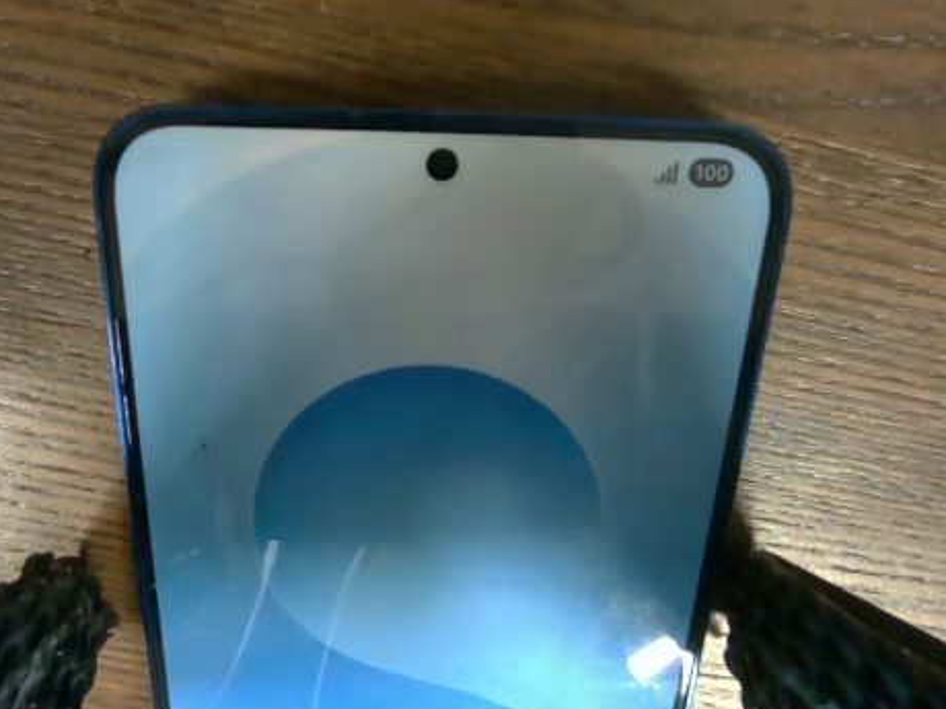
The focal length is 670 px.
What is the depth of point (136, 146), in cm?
7.1
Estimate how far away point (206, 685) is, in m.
0.093
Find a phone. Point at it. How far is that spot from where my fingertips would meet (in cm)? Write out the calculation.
Where the fingertips would meet: at (414, 590), depth ≈ 9.5 cm
Phone: at (441, 301), depth ≈ 7.6 cm
Forward = object depth - fingertip depth = 7.6 - 9.5 = -1.9 cm
Right of the fingertips ≈ 0.3 cm
Down from the fingertips ≈ -4.0 cm
Total distance = √(forward² + right² + down²) = √((-1.9)² + 0.3² + (-4.0)²) = 4.4 cm
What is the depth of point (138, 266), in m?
0.075
